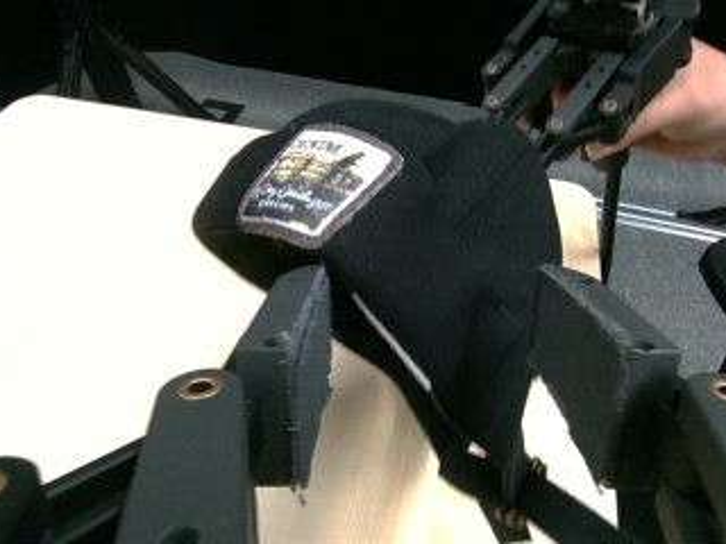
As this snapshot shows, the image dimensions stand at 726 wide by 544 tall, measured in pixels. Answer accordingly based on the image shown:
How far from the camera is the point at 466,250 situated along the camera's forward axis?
5.67 inches

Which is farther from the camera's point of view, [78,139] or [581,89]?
[78,139]

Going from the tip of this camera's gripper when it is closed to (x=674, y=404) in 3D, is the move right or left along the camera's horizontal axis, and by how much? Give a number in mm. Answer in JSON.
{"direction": "right", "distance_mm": 29}

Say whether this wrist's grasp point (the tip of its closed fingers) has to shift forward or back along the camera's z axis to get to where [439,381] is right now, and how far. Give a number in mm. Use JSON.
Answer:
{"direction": "forward", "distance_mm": 27}

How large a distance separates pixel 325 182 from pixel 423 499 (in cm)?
22.3

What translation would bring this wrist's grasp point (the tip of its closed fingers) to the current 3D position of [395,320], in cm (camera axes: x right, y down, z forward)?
(-0.7, 0.6, 2.0)

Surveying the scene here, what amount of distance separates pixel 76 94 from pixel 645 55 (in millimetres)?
1645

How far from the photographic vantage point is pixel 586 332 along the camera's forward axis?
0.080 meters

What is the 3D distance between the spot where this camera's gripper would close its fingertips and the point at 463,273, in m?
0.034

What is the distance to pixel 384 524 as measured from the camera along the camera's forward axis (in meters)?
0.279

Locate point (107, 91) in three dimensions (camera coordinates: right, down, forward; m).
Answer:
(-0.822, -0.583, 1.630)

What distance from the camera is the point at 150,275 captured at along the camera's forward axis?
1.283 ft

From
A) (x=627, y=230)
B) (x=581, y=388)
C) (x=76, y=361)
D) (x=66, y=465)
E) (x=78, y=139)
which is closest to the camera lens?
(x=581, y=388)

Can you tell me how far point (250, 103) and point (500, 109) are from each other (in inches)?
65.89

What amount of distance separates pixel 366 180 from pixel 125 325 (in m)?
0.290

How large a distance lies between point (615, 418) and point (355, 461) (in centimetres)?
25.1

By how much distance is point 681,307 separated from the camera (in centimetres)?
118.9

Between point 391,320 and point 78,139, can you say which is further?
point 78,139

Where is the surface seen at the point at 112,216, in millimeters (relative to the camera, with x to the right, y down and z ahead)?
(-213, -47, 431)

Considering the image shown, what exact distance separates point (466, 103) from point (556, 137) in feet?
4.725

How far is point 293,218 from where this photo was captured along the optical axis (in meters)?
0.132

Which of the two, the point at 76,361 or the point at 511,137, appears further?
the point at 76,361

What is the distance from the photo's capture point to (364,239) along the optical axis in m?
0.130

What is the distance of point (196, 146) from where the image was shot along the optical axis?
19.35 inches

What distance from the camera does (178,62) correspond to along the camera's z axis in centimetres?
192.0

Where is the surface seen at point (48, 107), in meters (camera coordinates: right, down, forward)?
(-0.328, -0.172, 0.531)

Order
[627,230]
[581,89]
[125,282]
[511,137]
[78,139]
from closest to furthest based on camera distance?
1. [511,137]
2. [581,89]
3. [125,282]
4. [78,139]
5. [627,230]
